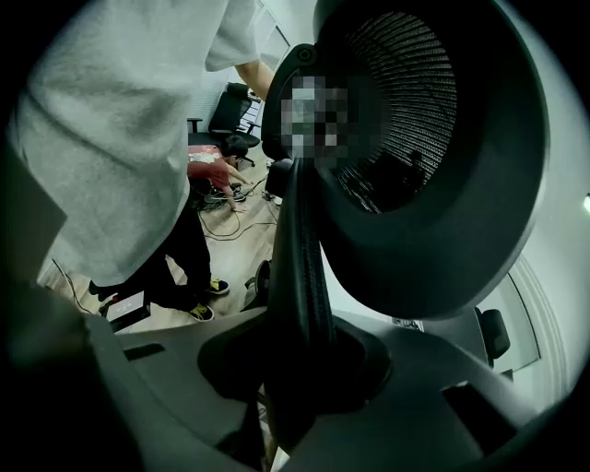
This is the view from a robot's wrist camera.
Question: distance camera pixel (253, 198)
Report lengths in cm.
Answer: Estimated at 168.2cm.

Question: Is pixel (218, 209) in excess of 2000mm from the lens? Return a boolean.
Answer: False

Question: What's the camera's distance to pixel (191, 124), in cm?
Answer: About 118.3cm.

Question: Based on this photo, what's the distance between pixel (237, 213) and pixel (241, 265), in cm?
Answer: Around 61.4cm.

